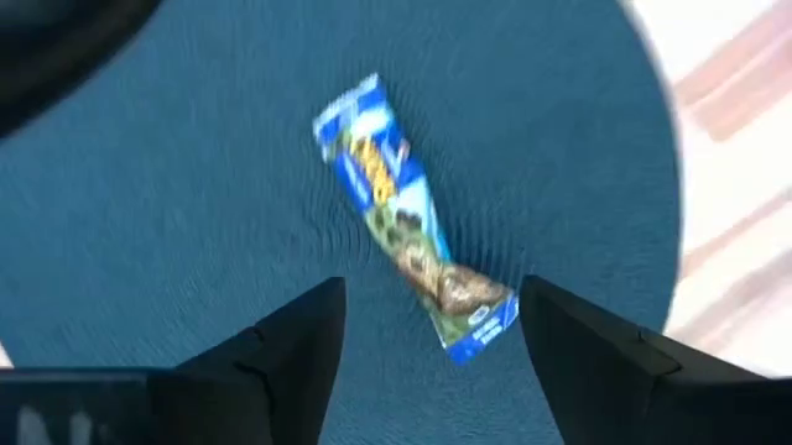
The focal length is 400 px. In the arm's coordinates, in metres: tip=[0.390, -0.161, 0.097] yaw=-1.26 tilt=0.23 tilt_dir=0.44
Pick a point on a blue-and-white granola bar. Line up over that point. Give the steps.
Blue-and-white granola bar: at (413, 241)
Going straight down, the gripper lands at: (426, 245)
Gap right in the image ≈ -0.006 m
Gap up in the image ≈ 0.002 m
Image right, in the arm's axes = (cos(yaw), sin(yaw)) = (cos(-1.26), sin(-1.26)) = (0.306, -0.952)
Image up, in the arm's axes = (-sin(yaw), cos(yaw)) = (0.952, 0.306)
Move = gap right * image right + gap up * image up = -0.006 * (0.306, -0.952) + 0.002 * (0.952, 0.306) = (0.000, 0.006) m
Target = tip + move = (0.390, -0.161) + (0.000, 0.006) = (0.390, -0.155) m
Length of the move = sqrt(0.000^2 + 0.006^2) = 0.006 m
Lined up before moving (within 0.02 m)? 0.006 < 0.02, so yes
